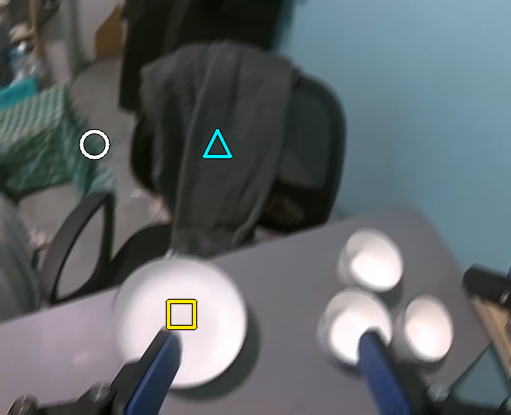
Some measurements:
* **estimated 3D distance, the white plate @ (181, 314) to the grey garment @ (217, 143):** 32.1cm.
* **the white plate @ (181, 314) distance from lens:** 35.1cm.
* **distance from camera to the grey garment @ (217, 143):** 54.1cm.
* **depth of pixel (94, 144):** 137.8cm.
